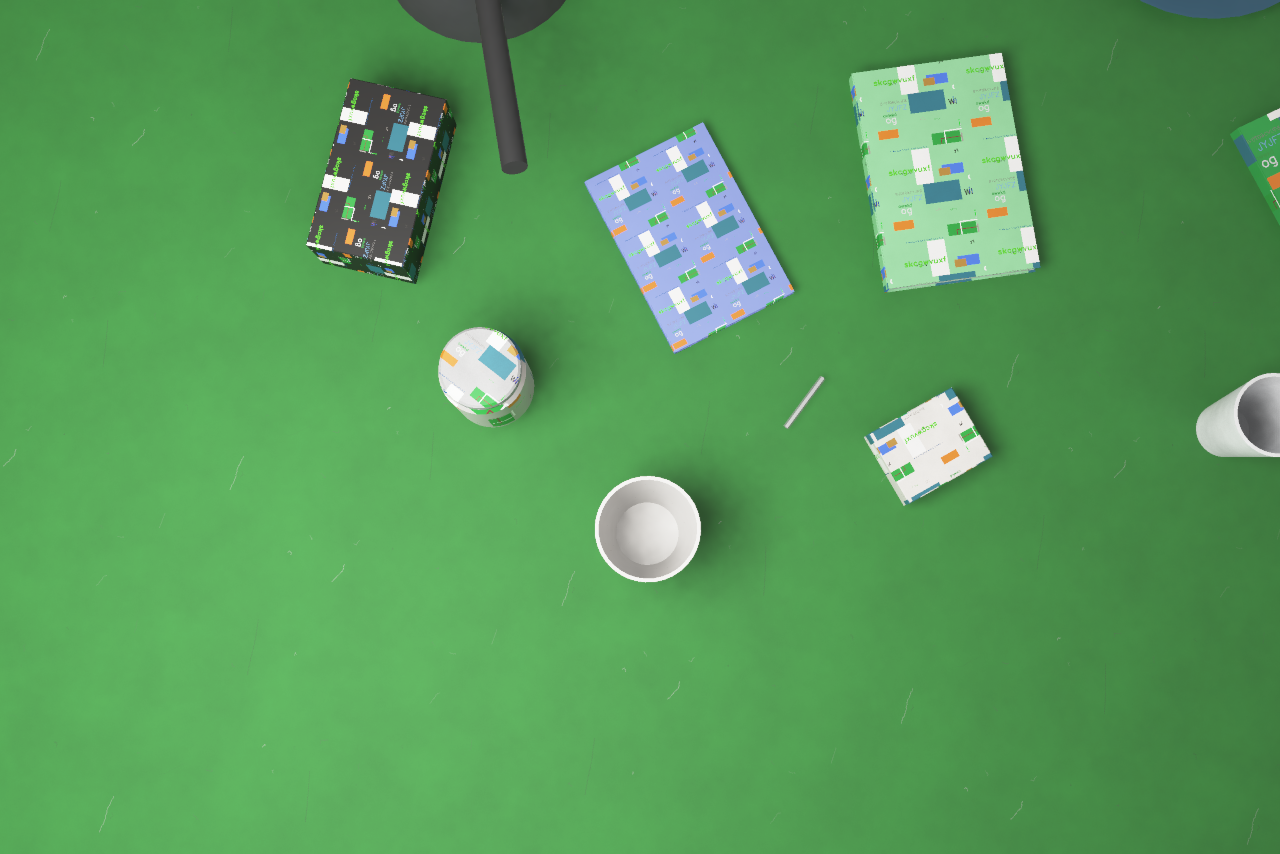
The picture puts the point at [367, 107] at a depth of 4 feet.
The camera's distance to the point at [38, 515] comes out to 4 feet.
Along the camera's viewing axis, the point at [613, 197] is 4 feet out.
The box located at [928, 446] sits 4 feet from the camera.
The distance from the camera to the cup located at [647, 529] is 4 feet.
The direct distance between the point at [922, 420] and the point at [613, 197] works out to 1 foot.
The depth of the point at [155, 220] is 4 feet.
